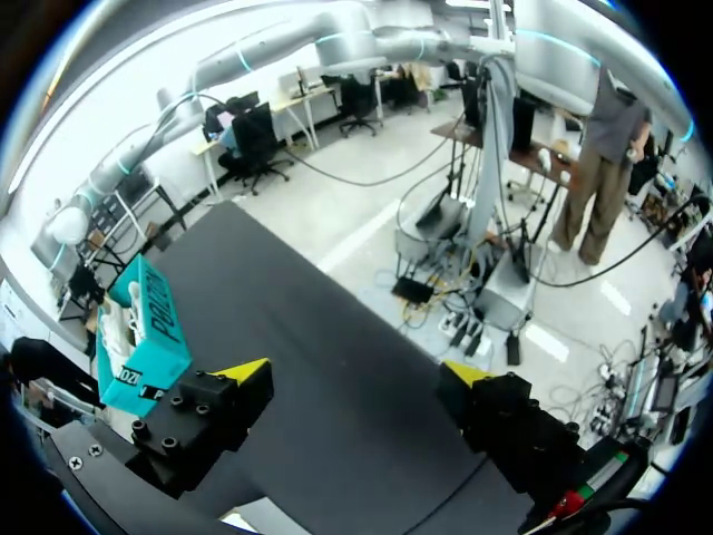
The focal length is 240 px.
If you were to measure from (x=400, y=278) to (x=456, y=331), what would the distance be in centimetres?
41.3

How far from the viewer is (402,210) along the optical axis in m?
1.794

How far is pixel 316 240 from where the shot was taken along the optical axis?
1.741 m

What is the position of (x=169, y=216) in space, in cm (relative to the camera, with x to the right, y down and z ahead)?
(-249.5, -75.7, 233.7)

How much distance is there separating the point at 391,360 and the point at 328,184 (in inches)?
82.65

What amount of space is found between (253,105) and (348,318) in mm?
2214

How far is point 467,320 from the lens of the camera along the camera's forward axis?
3.338 feet

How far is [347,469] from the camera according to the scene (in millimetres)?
291

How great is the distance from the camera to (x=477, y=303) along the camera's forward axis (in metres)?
1.029

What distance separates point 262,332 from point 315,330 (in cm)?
12.6

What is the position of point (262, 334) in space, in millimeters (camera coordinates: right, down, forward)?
(-206, 133, 471)

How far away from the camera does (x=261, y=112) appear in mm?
1719

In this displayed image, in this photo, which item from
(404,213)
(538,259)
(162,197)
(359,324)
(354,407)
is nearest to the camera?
(354,407)

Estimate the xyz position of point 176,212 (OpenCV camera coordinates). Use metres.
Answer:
(-2.232, -0.758, 2.210)

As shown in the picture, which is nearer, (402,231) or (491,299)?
(491,299)

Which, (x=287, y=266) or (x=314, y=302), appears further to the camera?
(x=287, y=266)

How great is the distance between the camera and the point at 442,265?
3.949 ft

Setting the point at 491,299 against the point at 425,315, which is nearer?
the point at 491,299

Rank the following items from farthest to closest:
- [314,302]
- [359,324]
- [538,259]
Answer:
[538,259] → [314,302] → [359,324]

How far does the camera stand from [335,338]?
0.444 meters

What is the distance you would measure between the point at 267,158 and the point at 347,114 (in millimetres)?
1321

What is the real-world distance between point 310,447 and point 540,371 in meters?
1.234

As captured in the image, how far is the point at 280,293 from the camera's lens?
1.741ft
